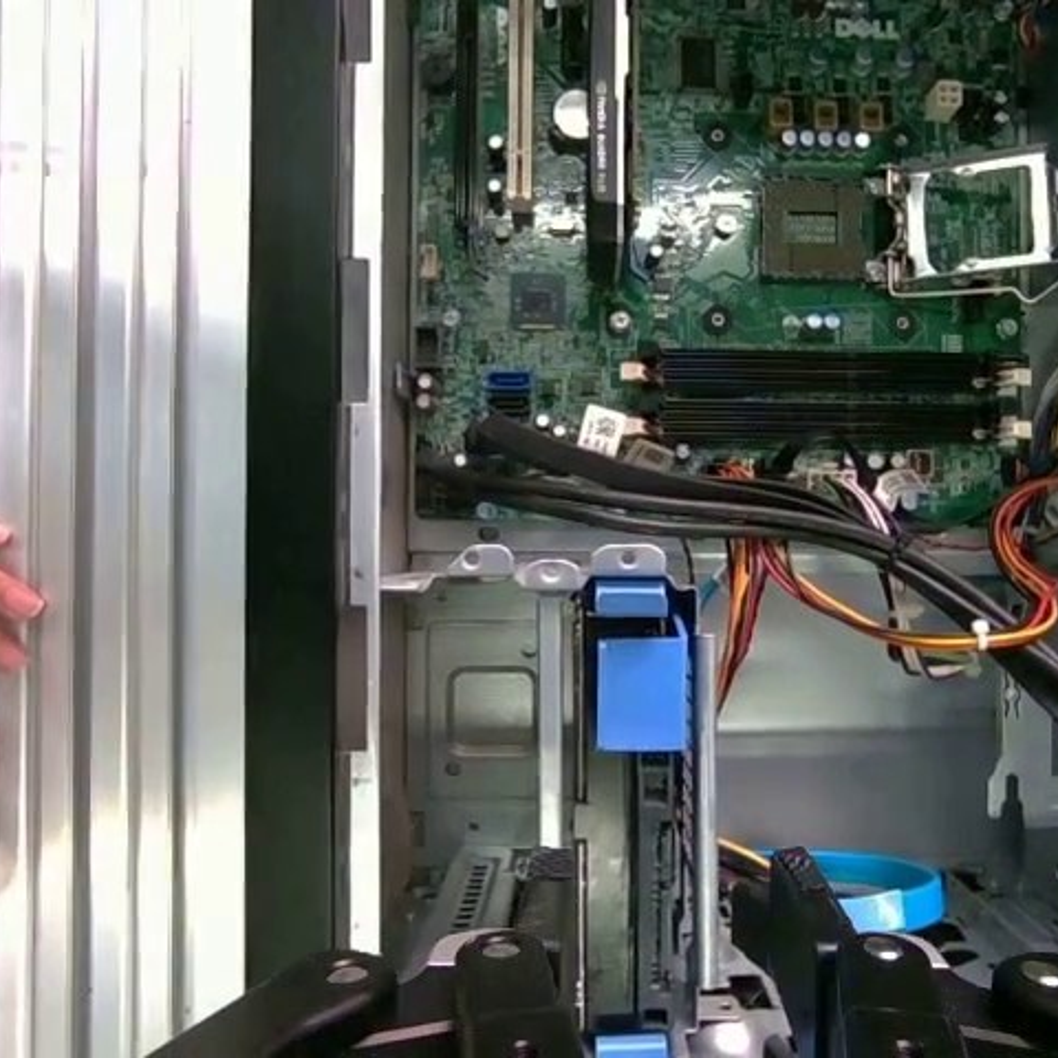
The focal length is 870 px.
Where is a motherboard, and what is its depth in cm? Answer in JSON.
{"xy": [655, 219], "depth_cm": 34.8}
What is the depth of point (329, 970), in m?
0.099
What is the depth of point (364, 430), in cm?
19.1
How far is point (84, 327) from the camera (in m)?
0.354
